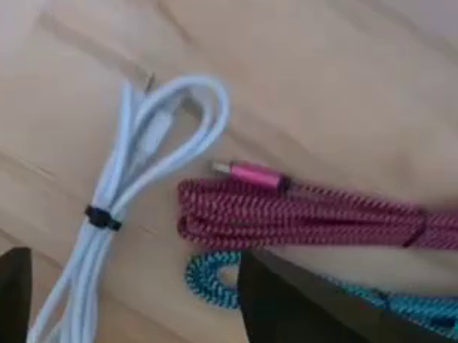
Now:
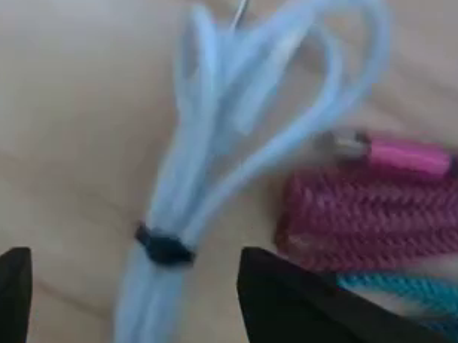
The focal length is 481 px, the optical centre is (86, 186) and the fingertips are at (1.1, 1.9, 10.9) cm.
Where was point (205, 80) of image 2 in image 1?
[124, 121]
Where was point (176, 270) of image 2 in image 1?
[106, 232]
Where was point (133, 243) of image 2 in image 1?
[84, 216]
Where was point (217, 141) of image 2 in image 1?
[134, 158]
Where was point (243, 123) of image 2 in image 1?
[150, 148]
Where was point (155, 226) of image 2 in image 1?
[96, 206]
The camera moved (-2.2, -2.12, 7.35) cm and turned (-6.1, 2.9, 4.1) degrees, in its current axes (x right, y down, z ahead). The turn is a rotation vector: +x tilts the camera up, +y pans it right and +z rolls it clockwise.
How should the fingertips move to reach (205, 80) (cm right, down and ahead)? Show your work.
Match in image 1: (124, 121)
Lens distortion: small
Corrected for the turn = (124, 121) rotated by (6.1, -2.9, -4.1) degrees = (93, 66)
Parallax in x = 93 - 205 = -112 px
Pixels from centre = 93 - 86 = 7 px
Depth = (focal length * move right - pixels from centre * move ahead) / parallax = (481 * (-2.2) - 7 * 7.35) / (-112) = (-1058.2 - 51.45) / (-112) = -1109.65 / (-112) = 9.9 cm
Right of the camera = (x - centre x) * depth / focal length = (205 - 86) * 9.9 / 481 = 2.4 cm
Down from the camera = (y - centre y) * depth / focal length = (80 - 186) * 9.9 / 481 = -2.2 cm
From the fingertips = (right, down, depth) - fingertips = (2.4, -2.2, 9.9) - (1.1, 1.9, 10.9) = (1.3, -4.1, -1.0) cm
Between the fingers? no
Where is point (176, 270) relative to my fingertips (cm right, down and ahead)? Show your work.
Match in image 1: (106, 232)
Lens distortion: small
Corrected for the turn = (106, 232) rotated by (6.1, -2.9, -4.1) degrees = (83, 180)
Parallax in x = 83 - 176 = -93 px
Pixels from centre = 83 - 86 = -3 px
Depth = (focal length * move right - pixels from centre * move ahead) / parallax = (481 * (-2.2) - (-3) * 7.35) / (-93) = (-1058.2 - (-22.05)) / (-93) = -1036.15 / (-93) = 11.1 cm
Right of the camera = (x - centre x) * depth / focal length = (176 - 86) * 11.1 / 481 = 2.1 cm
Down from the camera = (y - centre y) * depth / focal length = (270 - 186) * 11.1 / 481 = 1.9 cm
From the fingertips = (right, down, depth) - fingertips = (2.1, 1.9, 11.1) - (1.1, 1.9, 10.9) = (1.0, 0.0, 0.2) cm
Between the fingers? yes
